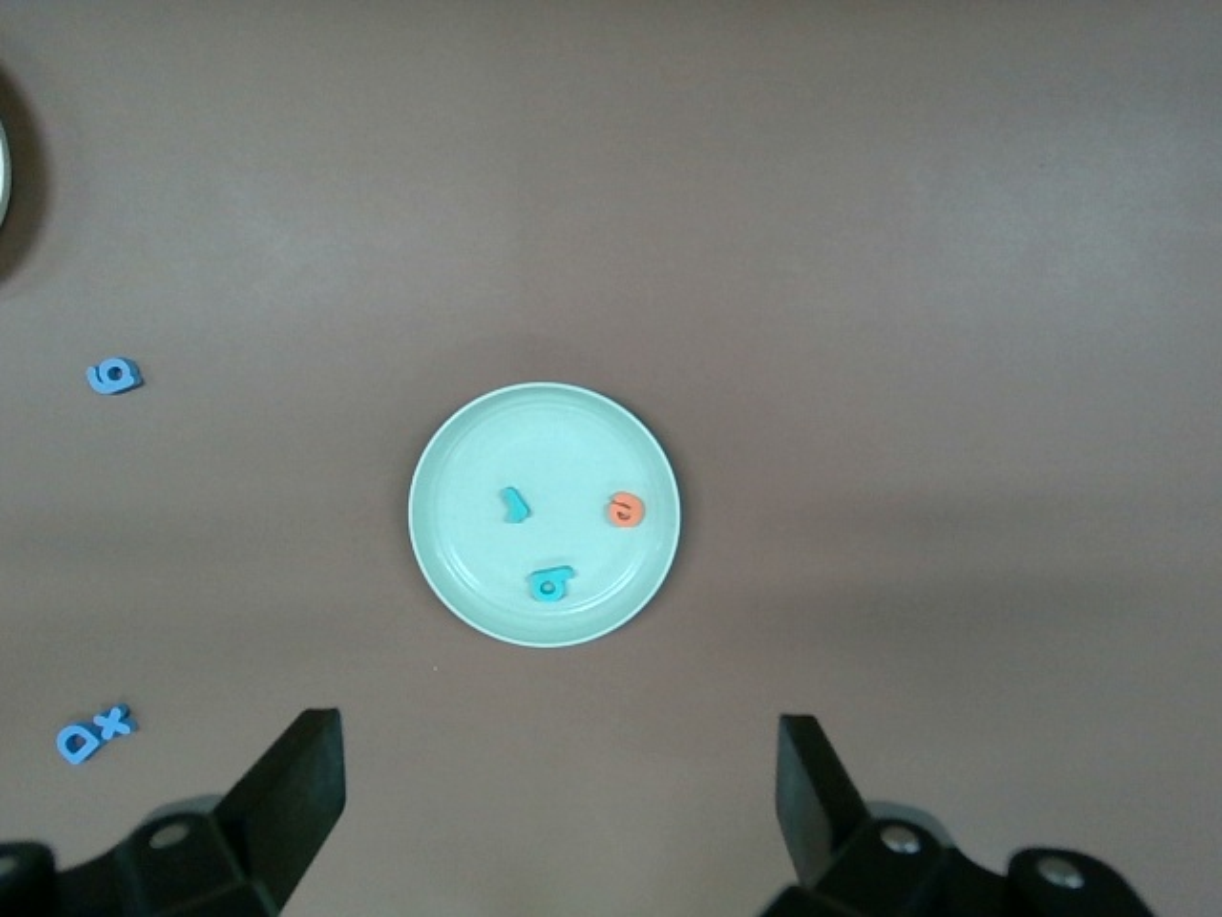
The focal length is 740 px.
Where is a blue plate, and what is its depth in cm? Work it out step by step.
Location: (545, 491)
Endpoints: (409, 514), (678, 514)
Apparent size = 678 - 409 = 269 px
True size: about 19.8 cm
Depth = focal length * true size / apparent size = 740 * 19.8 / 269 = 54.5 cm
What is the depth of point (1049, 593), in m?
0.571
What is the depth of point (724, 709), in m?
0.589
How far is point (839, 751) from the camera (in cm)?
59.3
